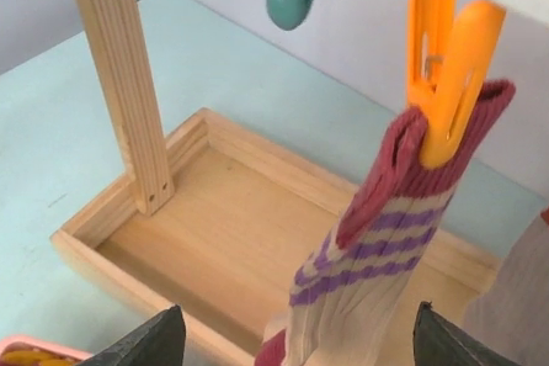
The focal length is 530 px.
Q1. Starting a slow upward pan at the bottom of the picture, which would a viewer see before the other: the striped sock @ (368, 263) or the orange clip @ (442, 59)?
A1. The striped sock

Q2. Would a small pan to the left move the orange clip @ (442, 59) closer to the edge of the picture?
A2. Yes

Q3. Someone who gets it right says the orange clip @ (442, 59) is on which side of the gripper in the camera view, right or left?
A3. Right

